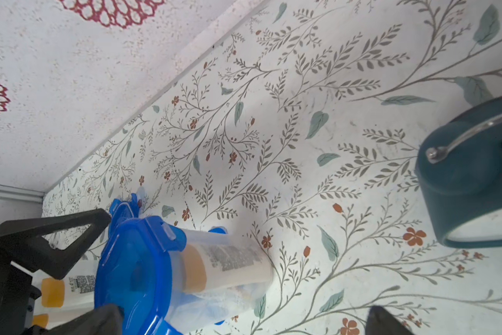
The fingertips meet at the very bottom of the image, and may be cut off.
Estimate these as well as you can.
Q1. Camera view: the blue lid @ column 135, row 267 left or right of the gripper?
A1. left

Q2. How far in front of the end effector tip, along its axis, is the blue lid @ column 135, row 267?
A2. roughly 7.1 centimetres

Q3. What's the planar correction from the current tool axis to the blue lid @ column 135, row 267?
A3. 7.7 centimetres left; 4.6 centimetres down

